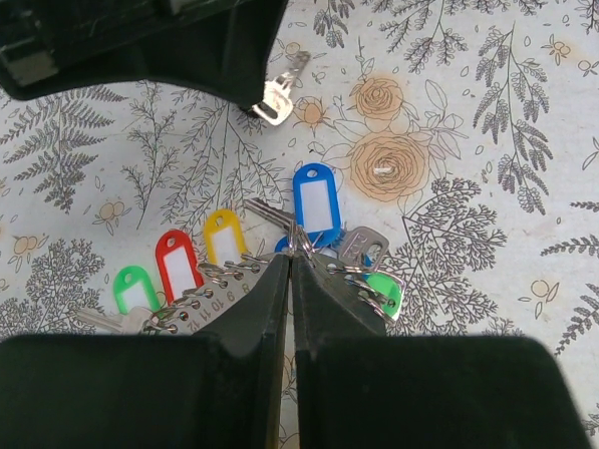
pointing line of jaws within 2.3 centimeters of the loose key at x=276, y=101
yes
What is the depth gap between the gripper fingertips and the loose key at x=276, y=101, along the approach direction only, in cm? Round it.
approximately 11 centimeters
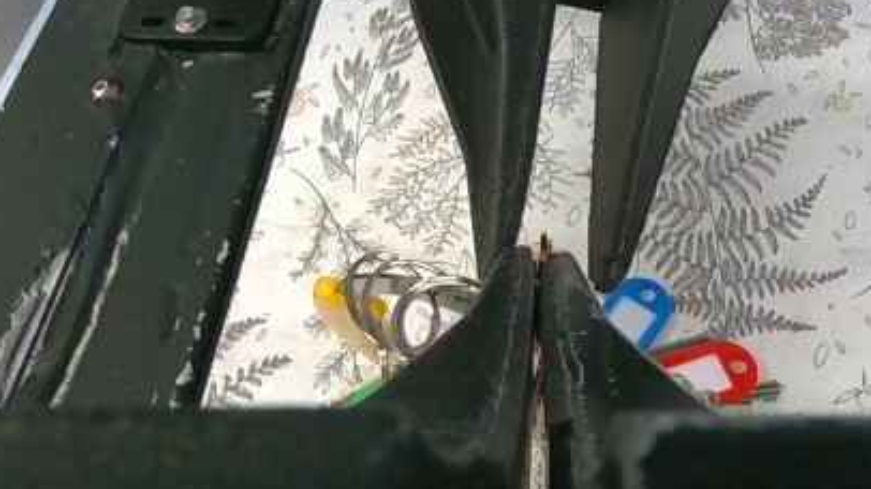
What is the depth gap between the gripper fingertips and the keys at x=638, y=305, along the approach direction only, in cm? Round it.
approximately 8 centimeters
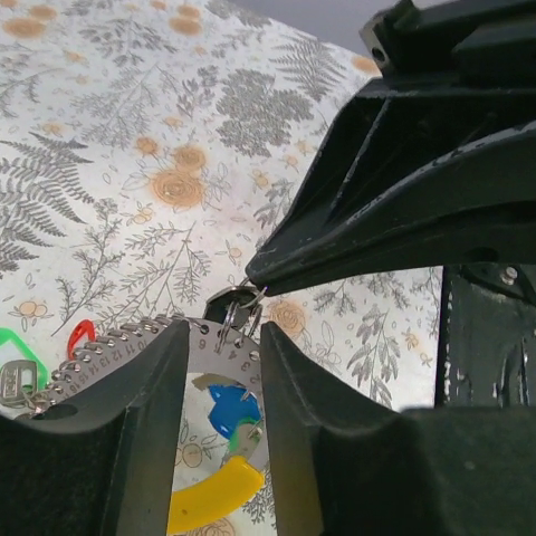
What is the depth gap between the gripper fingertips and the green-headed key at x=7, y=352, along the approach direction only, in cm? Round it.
approximately 4 centimeters
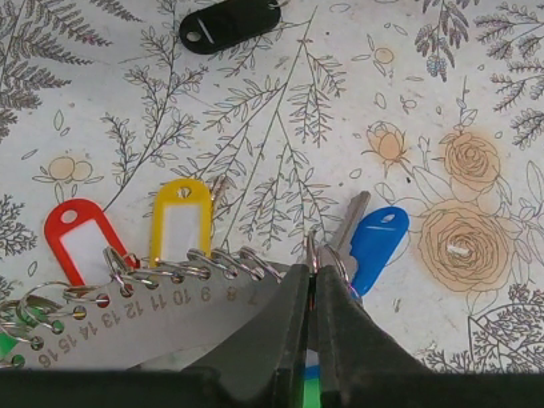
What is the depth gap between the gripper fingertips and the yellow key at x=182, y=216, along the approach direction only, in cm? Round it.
approximately 4 centimeters
